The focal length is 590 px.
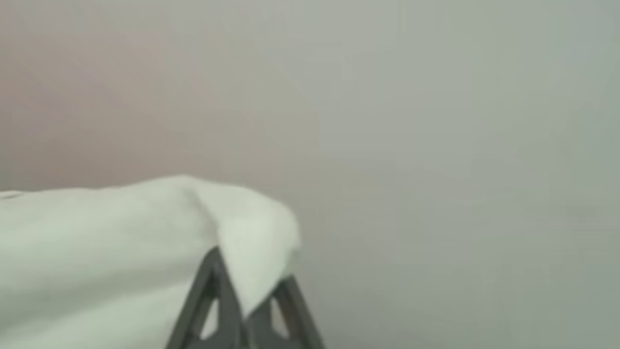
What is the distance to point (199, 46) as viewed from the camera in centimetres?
35.9

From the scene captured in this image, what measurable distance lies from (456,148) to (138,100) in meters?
0.21

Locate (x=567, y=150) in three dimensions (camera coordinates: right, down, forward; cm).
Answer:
(13.8, -1.2, 33.7)

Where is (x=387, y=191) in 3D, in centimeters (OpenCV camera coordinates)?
(4.8, 1.1, 37.8)

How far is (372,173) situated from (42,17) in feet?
0.78

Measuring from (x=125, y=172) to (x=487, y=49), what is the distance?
0.837 feet

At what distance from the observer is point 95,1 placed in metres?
0.36

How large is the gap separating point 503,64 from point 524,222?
0.10 m

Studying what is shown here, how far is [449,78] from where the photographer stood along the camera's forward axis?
1.095ft

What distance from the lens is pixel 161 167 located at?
0.41 metres

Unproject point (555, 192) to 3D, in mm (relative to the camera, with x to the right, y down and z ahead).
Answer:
(138, 11, 350)

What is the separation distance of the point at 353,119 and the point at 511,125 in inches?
3.43

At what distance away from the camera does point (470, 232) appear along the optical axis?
0.38 meters

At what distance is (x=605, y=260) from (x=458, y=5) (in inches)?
6.92

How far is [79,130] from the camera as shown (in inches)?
16.34

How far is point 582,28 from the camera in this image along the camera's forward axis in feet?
1.00

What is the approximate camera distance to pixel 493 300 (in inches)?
15.67

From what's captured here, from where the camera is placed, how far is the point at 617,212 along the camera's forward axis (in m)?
0.35
